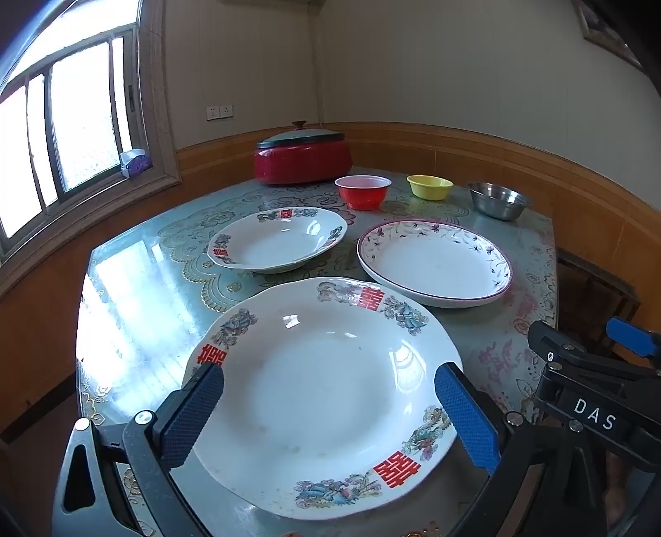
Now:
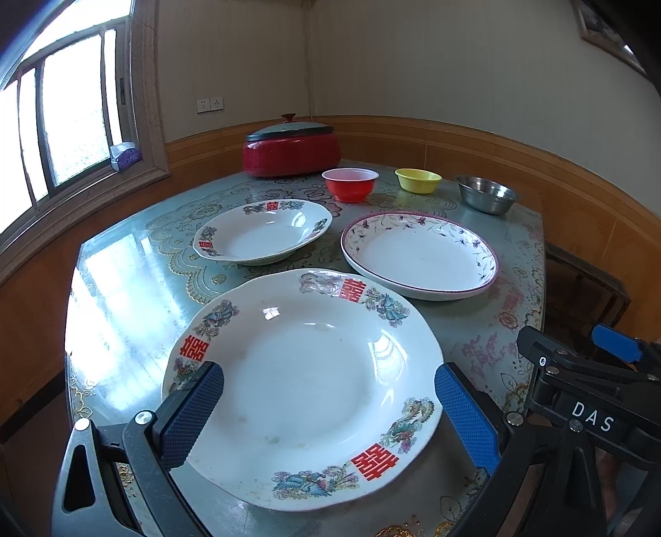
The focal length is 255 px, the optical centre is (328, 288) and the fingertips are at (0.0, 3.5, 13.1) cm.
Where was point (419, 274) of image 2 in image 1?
[435, 282]
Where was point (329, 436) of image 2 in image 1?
[349, 445]
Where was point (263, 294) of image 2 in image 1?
[281, 302]
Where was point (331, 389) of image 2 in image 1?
[351, 398]
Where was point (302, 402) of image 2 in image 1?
[322, 412]
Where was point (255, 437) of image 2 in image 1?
[275, 446]
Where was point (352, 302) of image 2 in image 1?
[370, 311]
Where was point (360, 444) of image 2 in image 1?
[382, 452]
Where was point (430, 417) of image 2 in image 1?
[451, 424]
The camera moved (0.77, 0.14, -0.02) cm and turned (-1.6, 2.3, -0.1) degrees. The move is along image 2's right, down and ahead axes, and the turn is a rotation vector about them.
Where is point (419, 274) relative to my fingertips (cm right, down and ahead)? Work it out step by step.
In image 1: (435, 282)
Lens distortion: small
With the camera's turn undone = (435, 282) rotated by (1.6, -2.3, 0.1) degrees = (423, 275)
Parallax in x = 423 − 419 = 4 px, too small to triangulate
Depth by eye ≈ 29.3 cm
Right of the camera ≈ 10.9 cm
Down from the camera ≈ -1.6 cm
Offset = (right, down, depth) − fingertips = (10.9, -1.6, 29.3) − (0.0, 3.5, 13.1) = (10.9, -5.1, 16.2) cm
Between the fingers? no
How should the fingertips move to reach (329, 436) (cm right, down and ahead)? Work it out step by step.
In image 1: (349, 445)
Lens distortion: too large to triangulate
Depth by eye ≈ 14.9 cm
Right of the camera ≈ 0.0 cm
Down from the camera ≈ 9.8 cm
Offset = (right, down, depth) − fingertips = (0.0, 9.8, 14.9) − (0.0, 3.5, 13.1) = (0.0, 6.3, 1.8) cm
Between the fingers? no
